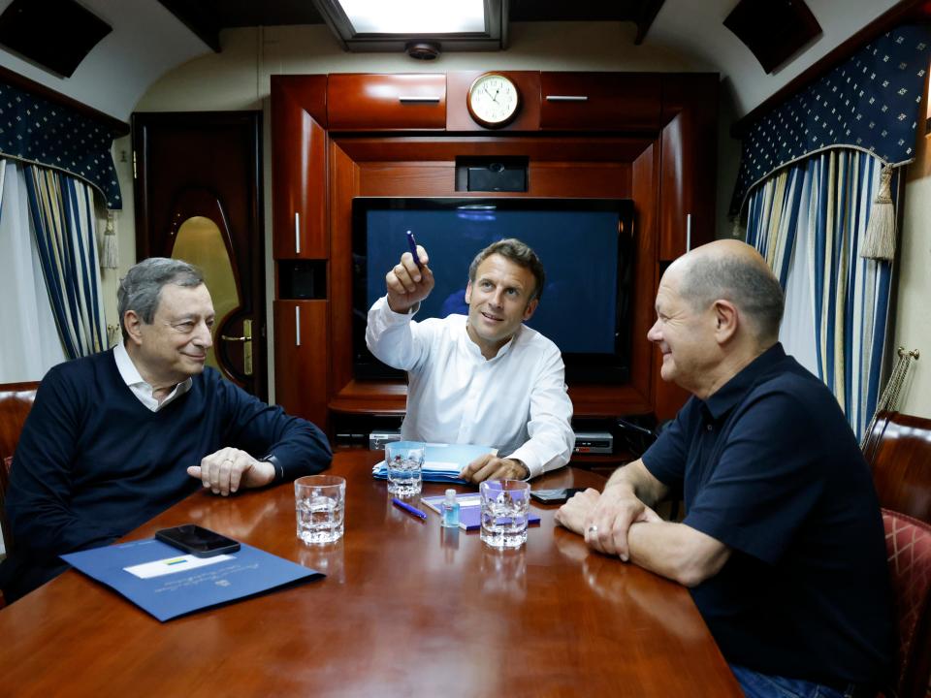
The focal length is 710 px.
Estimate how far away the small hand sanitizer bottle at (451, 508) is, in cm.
131.8
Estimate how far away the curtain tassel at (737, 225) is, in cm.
363.7
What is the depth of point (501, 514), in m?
1.22
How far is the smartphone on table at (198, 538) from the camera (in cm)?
114.6
